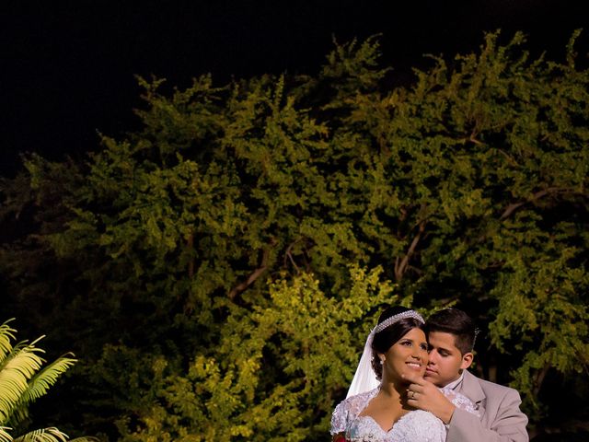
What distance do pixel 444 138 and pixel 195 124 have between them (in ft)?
19.4

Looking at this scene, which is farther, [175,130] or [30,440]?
[175,130]

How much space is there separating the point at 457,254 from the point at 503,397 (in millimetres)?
12171

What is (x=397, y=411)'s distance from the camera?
3.62 m

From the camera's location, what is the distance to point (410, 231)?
17156mm

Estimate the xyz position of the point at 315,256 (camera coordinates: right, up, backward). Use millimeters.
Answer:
(463, -793, -16266)

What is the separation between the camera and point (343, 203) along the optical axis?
16172 mm

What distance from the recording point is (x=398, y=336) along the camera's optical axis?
12.1ft

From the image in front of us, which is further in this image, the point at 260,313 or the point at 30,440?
the point at 260,313

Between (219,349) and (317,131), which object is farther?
(317,131)

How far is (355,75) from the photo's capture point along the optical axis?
1961 centimetres

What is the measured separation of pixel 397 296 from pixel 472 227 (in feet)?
12.0

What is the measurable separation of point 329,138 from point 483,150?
3.82 metres

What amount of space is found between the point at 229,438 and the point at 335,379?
2.34 metres

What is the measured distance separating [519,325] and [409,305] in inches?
113

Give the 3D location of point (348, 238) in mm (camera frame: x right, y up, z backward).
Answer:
(1193, -377, -16109)

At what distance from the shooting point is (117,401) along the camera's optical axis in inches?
540

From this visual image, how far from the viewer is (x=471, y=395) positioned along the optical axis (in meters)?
3.74

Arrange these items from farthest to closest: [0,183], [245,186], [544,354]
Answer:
1. [0,183]
2. [245,186]
3. [544,354]

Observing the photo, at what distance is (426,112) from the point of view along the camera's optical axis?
16.5 m

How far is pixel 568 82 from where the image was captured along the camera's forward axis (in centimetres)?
1570

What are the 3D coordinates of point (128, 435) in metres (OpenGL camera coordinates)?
(-2.82, -3.63, -12.33)

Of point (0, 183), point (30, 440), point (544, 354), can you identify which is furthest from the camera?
point (0, 183)
